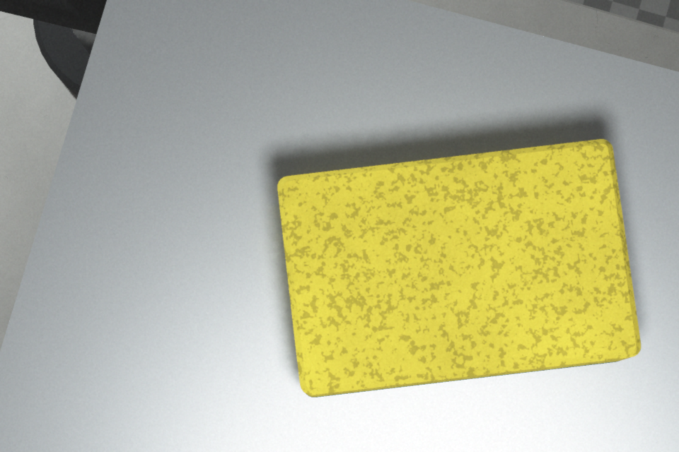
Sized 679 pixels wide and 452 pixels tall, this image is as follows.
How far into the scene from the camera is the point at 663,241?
54.4 centimetres

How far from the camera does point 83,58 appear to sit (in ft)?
3.416

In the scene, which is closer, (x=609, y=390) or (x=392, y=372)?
(x=392, y=372)

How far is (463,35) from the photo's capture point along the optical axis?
0.554 metres

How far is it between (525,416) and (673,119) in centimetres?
11.5

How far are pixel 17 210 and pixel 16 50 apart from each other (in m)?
0.109

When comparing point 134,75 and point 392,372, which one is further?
point 134,75

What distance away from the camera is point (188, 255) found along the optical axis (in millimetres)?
545

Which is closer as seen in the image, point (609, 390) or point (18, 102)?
point (609, 390)

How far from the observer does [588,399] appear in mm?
537

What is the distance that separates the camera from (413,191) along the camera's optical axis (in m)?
0.512

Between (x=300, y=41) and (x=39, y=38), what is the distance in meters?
0.527

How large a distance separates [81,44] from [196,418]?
0.551 metres

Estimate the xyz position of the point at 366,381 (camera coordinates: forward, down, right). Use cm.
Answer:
(50.4, 4.9, 0.9)

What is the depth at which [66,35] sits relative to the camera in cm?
104.3

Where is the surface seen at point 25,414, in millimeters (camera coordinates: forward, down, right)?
(538, 64, -106)

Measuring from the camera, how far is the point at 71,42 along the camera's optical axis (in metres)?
1.043
